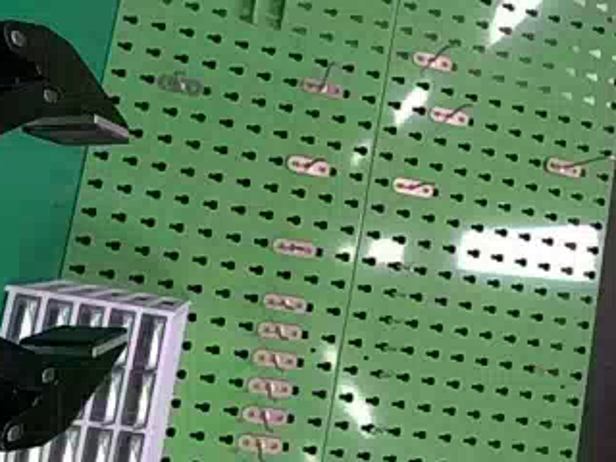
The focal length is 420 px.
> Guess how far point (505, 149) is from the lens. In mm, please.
~813mm
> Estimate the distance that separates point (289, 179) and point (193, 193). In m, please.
~0.172m
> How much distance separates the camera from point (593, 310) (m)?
~0.820m
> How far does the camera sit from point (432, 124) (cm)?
~79.6cm
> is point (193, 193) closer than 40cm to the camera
No
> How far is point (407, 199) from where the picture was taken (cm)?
~78.0cm
